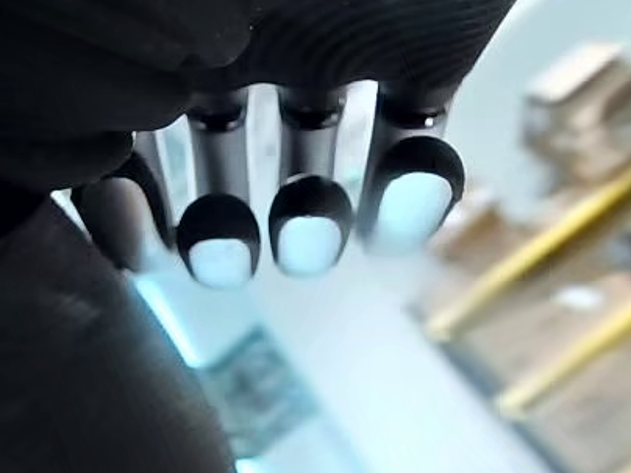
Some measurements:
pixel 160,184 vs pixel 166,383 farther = pixel 160,184
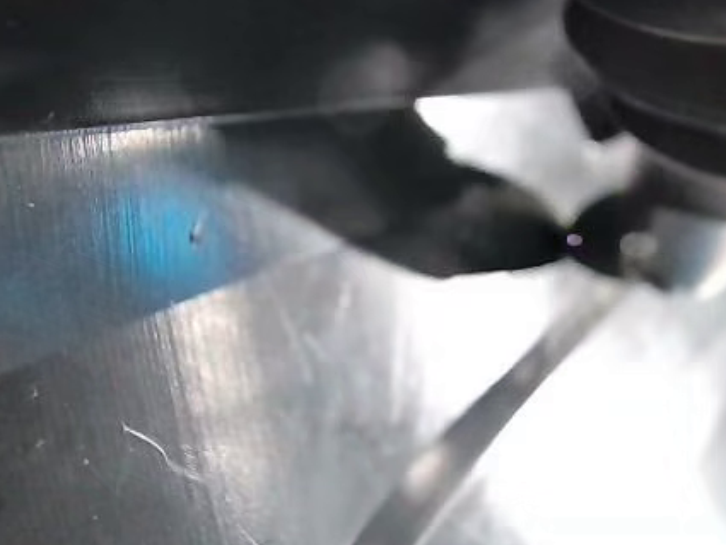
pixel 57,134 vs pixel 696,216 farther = pixel 696,216
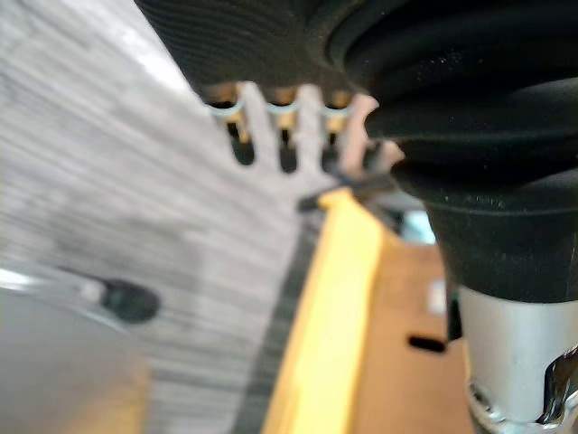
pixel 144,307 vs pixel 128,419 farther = pixel 144,307
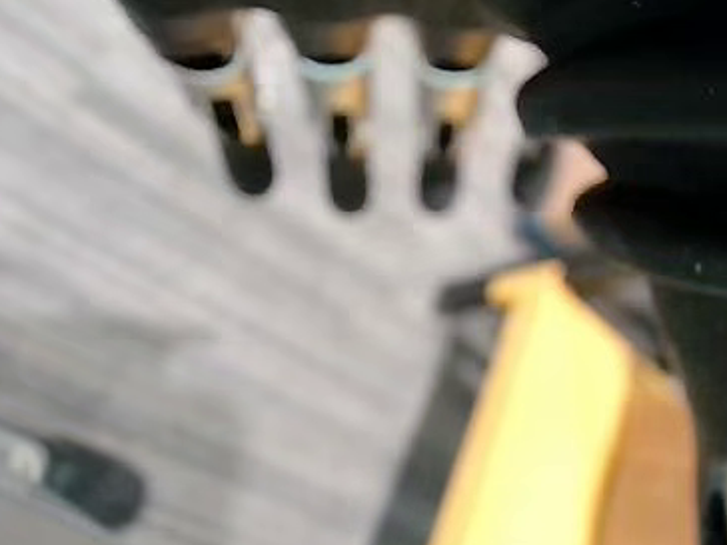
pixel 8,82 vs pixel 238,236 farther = pixel 238,236
